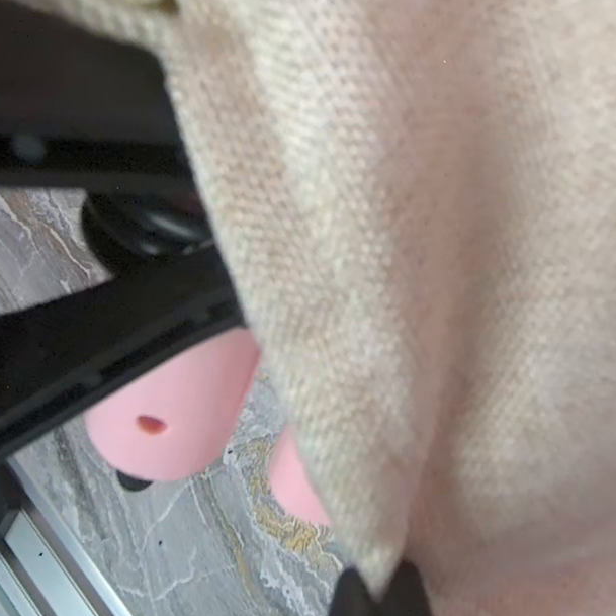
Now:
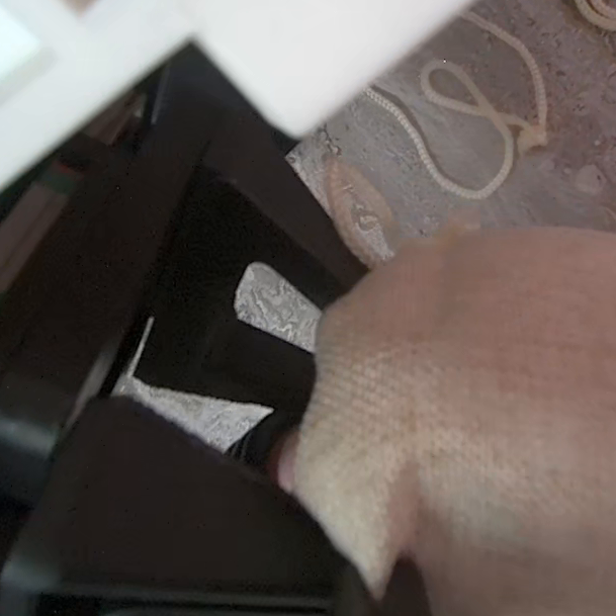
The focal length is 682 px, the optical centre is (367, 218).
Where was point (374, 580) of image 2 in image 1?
on the gripper
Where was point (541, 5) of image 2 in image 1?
out of view
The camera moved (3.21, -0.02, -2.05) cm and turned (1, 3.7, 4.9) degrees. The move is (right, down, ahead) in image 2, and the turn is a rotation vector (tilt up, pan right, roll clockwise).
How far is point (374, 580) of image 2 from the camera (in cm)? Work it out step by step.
Same point in image 1: it moves with the camera, so can't triangulate
Estimated depth ≈ 8.9 cm
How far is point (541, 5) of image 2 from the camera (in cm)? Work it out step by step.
Same point in image 1: out of view, so can't triangulate
Estimated depth ≈ 26.2 cm
